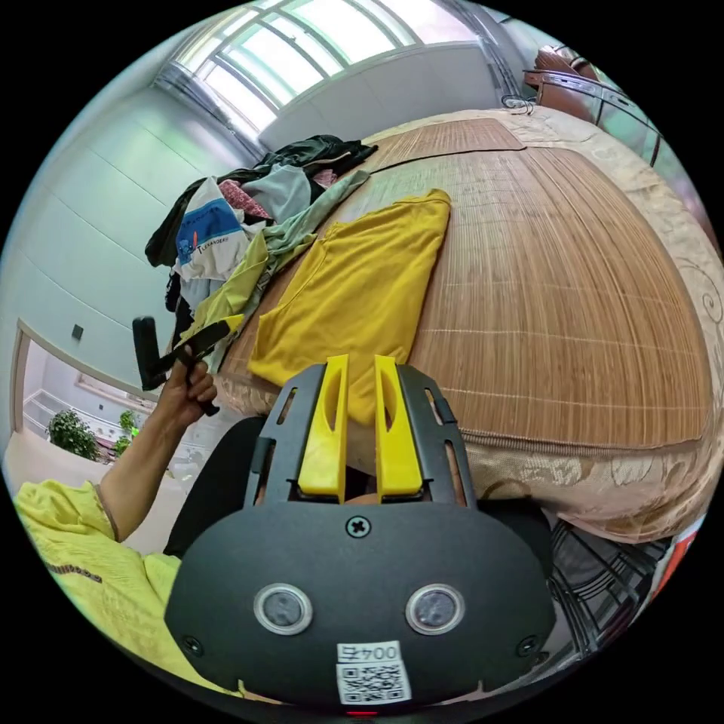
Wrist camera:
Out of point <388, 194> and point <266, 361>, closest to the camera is point <266, 361>.
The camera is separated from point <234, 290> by 51.7 centimetres.
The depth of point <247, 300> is 54.3 centimetres.
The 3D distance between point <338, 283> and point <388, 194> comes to 37.8 centimetres.
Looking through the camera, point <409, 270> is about 30.4 centimetres away.
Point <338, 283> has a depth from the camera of 37.6 centimetres.
